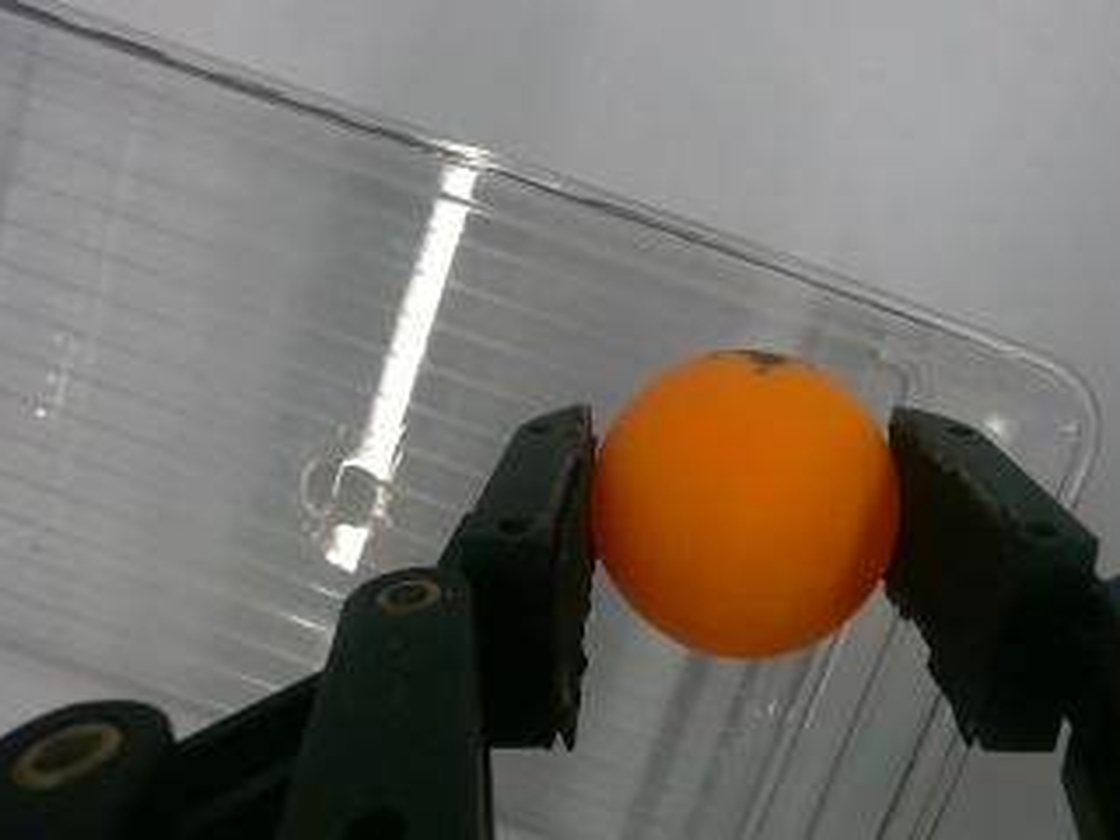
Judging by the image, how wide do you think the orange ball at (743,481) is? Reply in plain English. I'd say 33 millimetres.
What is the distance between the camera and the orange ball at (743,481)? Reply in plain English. I'd estimate 77 millimetres.
